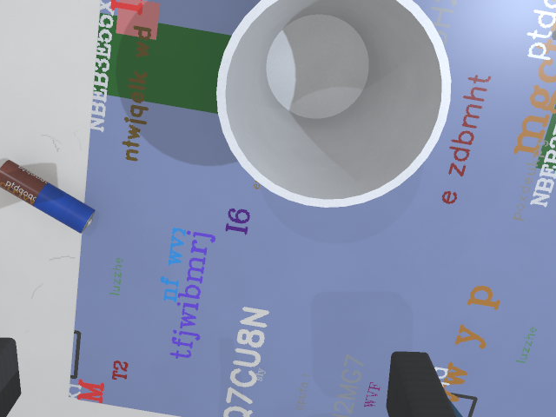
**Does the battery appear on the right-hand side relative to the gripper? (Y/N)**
N

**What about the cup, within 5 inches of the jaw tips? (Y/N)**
N

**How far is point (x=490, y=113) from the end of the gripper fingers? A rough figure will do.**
Around 10 inches, I'd say.

